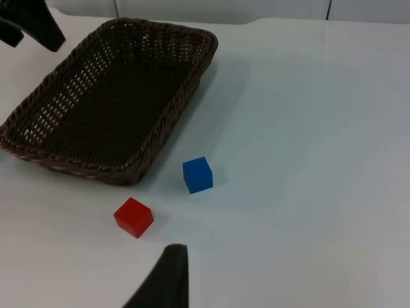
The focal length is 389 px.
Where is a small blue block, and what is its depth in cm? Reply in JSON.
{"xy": [197, 175], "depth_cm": 46.2}
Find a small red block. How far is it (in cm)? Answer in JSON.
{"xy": [133, 218], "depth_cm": 43.0}
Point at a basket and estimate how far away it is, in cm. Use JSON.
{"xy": [173, 122], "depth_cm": 51.5}
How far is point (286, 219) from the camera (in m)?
0.451
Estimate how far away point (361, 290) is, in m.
0.394
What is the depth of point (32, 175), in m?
0.509
